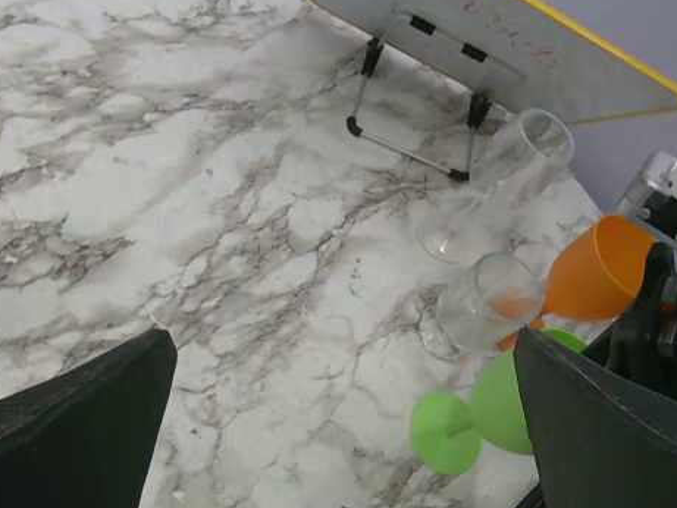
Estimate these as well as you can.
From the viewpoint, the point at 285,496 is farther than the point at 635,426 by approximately 14.3 inches.
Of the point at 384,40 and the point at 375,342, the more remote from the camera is the point at 384,40.
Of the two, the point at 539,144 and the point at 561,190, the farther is the point at 561,190.
